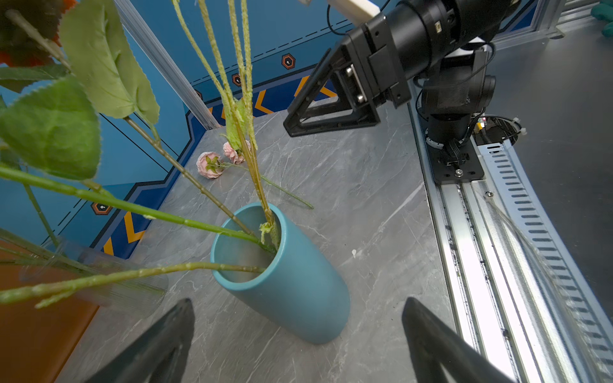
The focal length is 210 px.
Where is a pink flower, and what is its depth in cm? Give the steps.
Pixel: (207, 161)
Edge pixels: (206, 152), (211, 178)
Size in pixels = √((211 - 206)² + (178 - 152)²) = 26 px
True size ≈ 7.3 cm
Depth = focal length × true size / size in pixels = 210 × 7.3 / 26 = 59.0 cm
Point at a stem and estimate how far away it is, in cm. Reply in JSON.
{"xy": [73, 285], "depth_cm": 10.7}
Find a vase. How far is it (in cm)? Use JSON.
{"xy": [298, 293], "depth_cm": 18.6}
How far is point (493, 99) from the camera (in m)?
0.43
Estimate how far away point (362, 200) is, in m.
0.41
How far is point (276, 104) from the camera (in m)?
0.80
